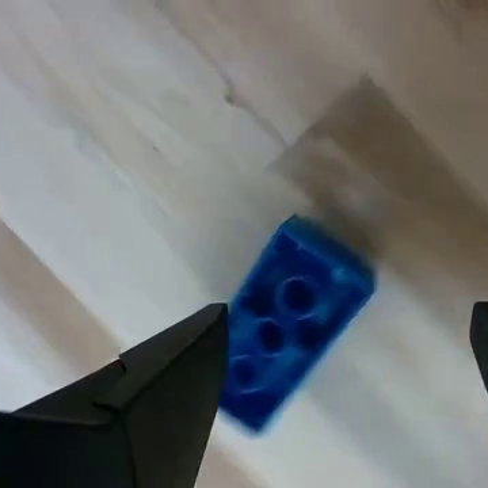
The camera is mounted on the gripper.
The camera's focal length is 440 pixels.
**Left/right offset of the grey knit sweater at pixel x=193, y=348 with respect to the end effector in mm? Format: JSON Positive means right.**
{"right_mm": null}

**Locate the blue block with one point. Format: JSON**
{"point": [288, 319]}

